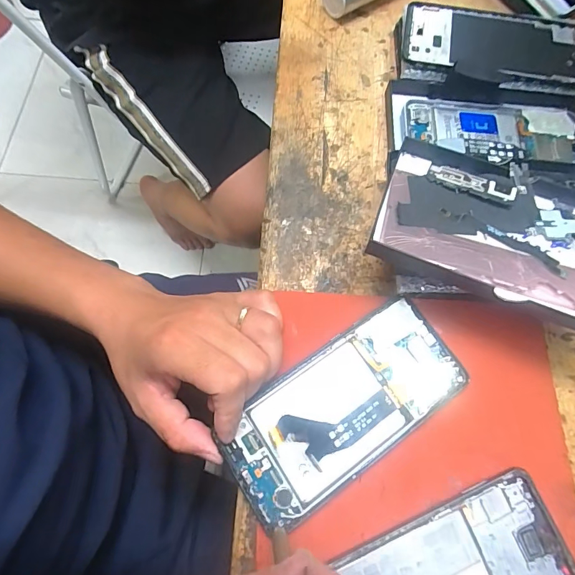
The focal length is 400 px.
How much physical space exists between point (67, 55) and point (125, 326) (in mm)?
522

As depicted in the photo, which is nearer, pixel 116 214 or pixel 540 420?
pixel 540 420

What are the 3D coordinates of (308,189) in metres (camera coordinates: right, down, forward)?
(0.017, -0.082, 0.322)

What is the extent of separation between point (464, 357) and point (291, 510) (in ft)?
0.507

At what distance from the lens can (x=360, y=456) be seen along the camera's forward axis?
0.256m

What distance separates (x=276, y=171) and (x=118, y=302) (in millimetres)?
159

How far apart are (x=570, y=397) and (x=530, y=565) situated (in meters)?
0.110

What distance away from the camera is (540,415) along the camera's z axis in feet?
0.928

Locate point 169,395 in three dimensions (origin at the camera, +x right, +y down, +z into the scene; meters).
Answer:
(-0.077, 0.069, 0.267)

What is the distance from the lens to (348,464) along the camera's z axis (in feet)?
0.836

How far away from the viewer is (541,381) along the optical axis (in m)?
0.290

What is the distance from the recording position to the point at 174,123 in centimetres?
64.2

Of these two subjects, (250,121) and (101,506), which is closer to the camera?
(101,506)

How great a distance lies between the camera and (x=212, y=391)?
9.01 inches

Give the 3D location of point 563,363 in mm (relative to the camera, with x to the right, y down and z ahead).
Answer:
(201, 54, 294)

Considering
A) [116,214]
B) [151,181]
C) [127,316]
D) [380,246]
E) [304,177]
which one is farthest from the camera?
[116,214]

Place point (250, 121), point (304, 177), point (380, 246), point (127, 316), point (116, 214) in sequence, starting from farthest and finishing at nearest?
point (116, 214) > point (250, 121) > point (304, 177) > point (127, 316) > point (380, 246)

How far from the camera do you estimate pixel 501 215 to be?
26.7 cm

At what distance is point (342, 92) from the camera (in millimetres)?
350

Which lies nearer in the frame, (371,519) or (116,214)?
(371,519)

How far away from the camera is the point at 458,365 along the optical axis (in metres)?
0.277

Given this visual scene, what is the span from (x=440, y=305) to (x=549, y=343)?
0.085 meters

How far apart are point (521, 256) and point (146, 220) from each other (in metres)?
0.954
